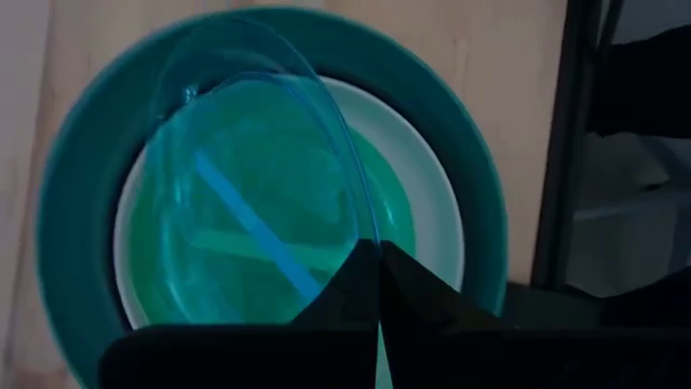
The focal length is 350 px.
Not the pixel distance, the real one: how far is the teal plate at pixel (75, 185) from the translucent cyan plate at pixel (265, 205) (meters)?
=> 0.112 meters
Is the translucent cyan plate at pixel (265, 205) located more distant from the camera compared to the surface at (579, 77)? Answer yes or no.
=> No
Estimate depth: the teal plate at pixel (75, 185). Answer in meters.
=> 0.194 meters
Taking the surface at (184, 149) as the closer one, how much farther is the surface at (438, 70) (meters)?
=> 0.038 meters
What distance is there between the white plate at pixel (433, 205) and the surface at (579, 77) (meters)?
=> 0.131 meters
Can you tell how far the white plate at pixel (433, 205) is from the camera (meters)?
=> 0.186 meters
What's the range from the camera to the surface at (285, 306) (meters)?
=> 0.183 meters
